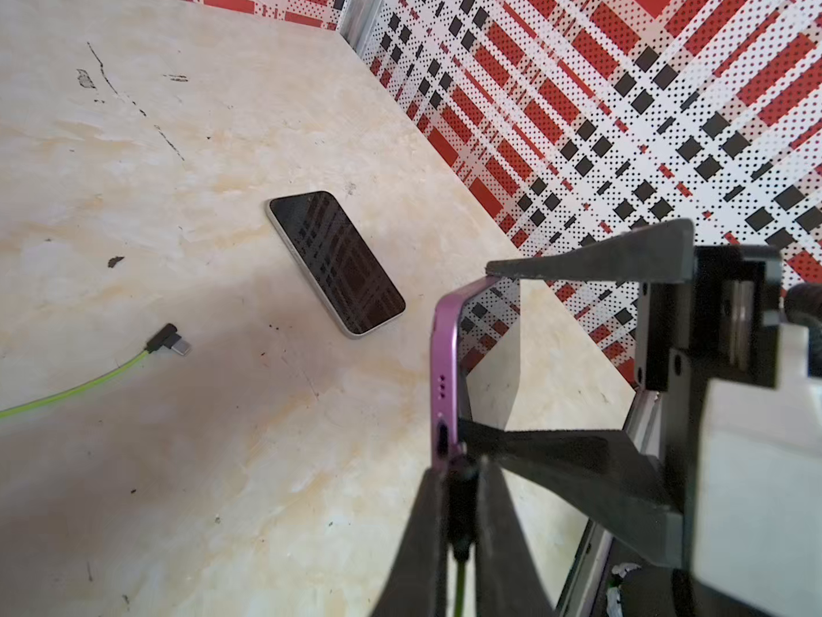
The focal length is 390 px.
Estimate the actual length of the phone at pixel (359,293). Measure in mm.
150 mm.
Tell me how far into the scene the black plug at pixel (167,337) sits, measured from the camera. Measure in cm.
That's 25.5 cm.
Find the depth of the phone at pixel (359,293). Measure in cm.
35.8 cm, roughly.
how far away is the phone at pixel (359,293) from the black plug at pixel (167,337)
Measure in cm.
Straight line: 14.5 cm.
